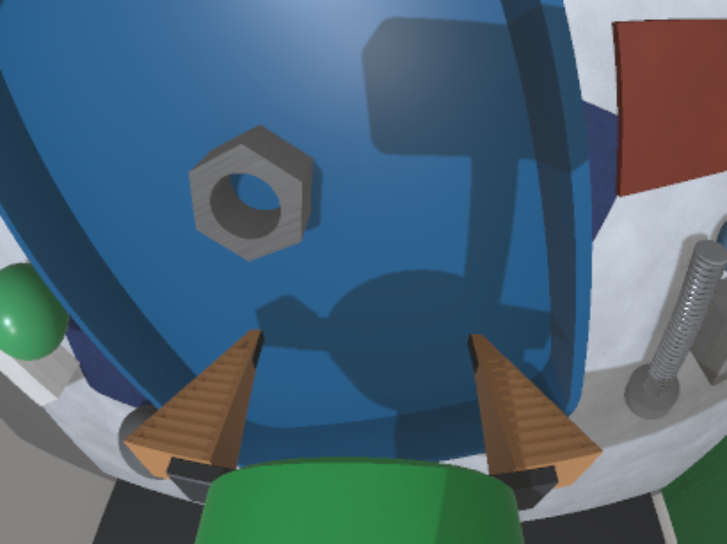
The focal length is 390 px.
How far from the tips of my gripper is the bolt at (678, 336)?
Answer:
168 mm
The gripper tips — how far from the tile at (674, 100)?
Answer:
152 mm
The tray at (324, 56): left or right of the hand?
Answer:
left
need to line the fingers up with the block at (34, 374), which way, left or right?
Answer:
left
What is the two-direction offset between the gripper axis and the ball at (23, 313)?
Answer:
173 mm left, 8 mm down
Distance and direction, both horizontal and vertical, from the gripper's aim to the nut at (244, 219)?
Answer:
45 mm left, 37 mm up
